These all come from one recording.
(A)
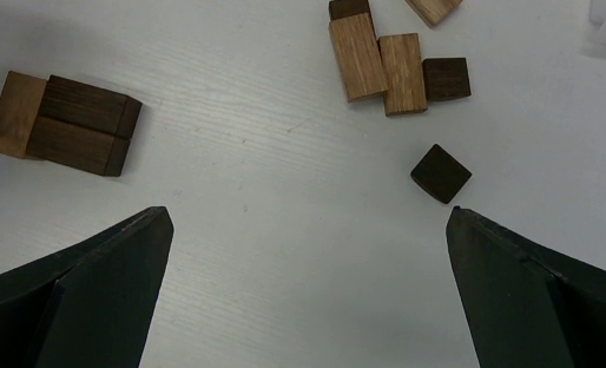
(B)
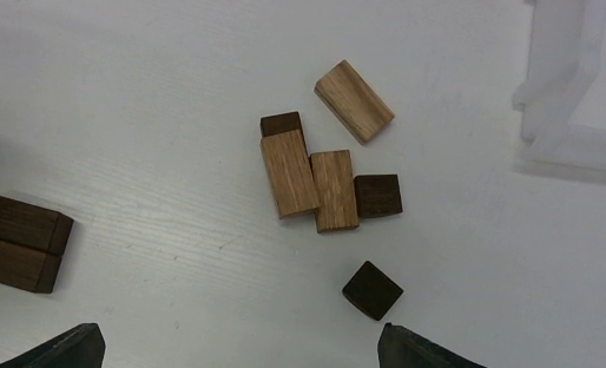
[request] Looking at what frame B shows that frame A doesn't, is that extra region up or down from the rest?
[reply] Up
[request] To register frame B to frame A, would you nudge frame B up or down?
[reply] Up
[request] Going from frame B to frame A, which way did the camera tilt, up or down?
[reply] Down
